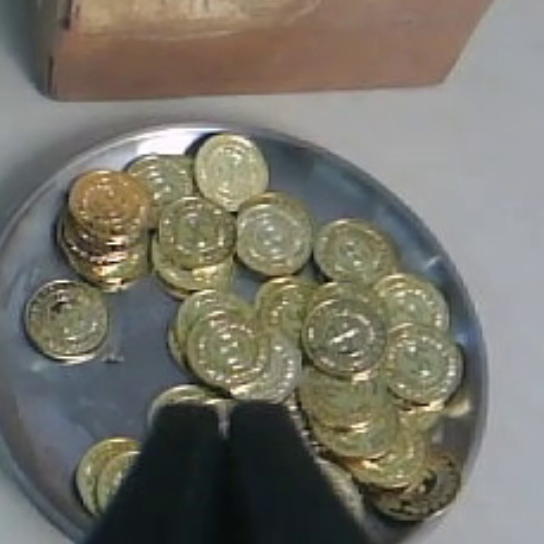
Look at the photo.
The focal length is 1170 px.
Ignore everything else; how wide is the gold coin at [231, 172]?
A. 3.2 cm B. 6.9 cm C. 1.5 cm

A

